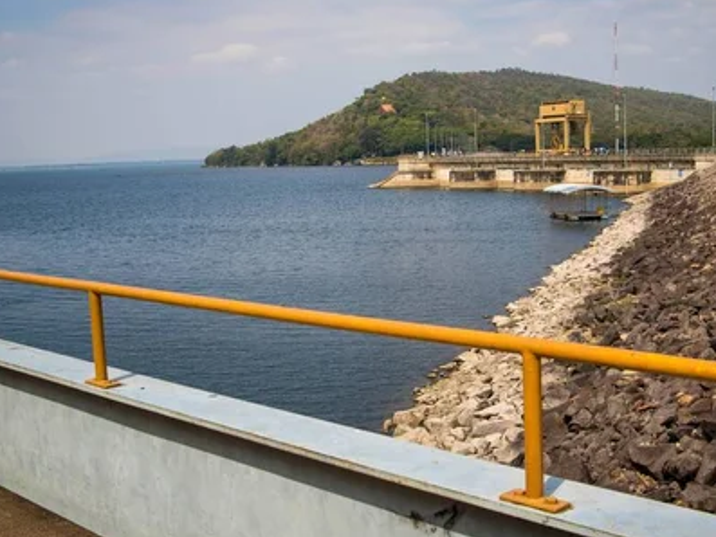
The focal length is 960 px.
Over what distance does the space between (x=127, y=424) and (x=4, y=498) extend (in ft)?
4.65

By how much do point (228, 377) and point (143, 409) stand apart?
1523cm

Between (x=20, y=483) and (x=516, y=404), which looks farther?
(x=516, y=404)

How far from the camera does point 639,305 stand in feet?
70.8

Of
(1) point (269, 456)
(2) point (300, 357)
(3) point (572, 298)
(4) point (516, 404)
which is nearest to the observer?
(1) point (269, 456)

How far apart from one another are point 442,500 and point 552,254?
4712cm

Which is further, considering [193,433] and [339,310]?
[339,310]

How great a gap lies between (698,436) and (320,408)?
935 centimetres

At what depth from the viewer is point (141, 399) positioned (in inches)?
181

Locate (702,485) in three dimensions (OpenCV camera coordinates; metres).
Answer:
(3.05, 1.93, 8.35)

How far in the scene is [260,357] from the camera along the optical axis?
21871 millimetres

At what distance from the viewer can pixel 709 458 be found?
8.60 meters

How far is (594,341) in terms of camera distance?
20363mm

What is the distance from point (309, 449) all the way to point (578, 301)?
24838 mm

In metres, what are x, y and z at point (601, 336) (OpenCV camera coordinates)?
(5.19, 1.44, 20.23)

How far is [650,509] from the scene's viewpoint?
2945 millimetres

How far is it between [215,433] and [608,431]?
7564 mm

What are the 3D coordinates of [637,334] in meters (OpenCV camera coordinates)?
(5.37, 1.27, 18.19)

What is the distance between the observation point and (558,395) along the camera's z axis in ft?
46.2

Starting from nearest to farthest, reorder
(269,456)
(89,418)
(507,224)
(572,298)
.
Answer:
(269,456) < (89,418) < (572,298) < (507,224)

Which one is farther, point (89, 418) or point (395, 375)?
point (395, 375)

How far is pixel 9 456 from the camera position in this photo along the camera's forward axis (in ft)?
18.6

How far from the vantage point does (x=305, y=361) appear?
67.8ft
